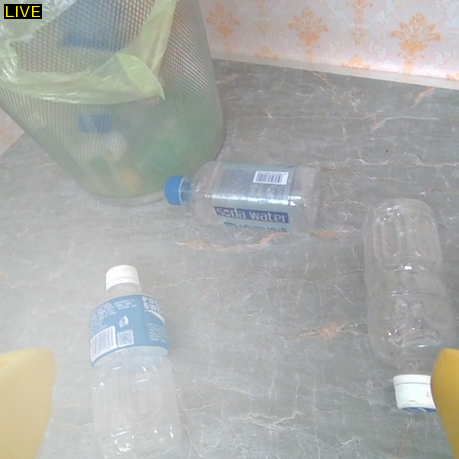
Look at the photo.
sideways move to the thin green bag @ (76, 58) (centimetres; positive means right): -12.0
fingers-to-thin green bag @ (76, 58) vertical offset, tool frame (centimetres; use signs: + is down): -6.4
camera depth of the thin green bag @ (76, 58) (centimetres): 26.6
